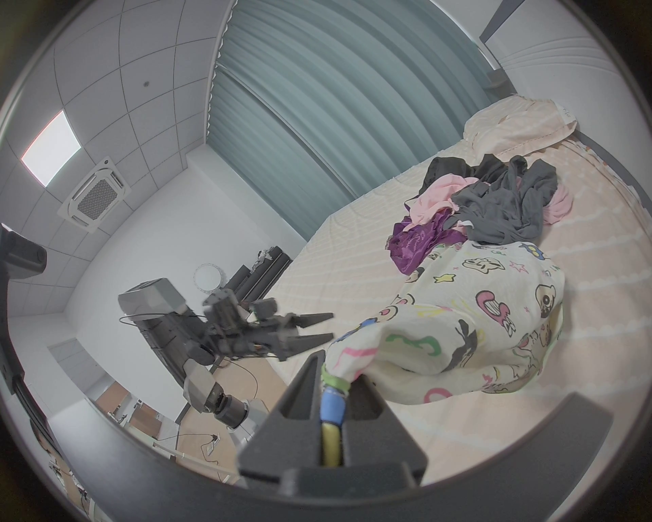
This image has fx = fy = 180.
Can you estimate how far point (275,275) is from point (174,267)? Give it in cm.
179.2 cm
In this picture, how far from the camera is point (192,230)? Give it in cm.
263.8 cm
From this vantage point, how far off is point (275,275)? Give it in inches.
115.1 in
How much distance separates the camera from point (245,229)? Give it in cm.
312.3 cm
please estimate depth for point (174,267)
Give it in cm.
240.7 cm
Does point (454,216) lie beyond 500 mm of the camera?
No
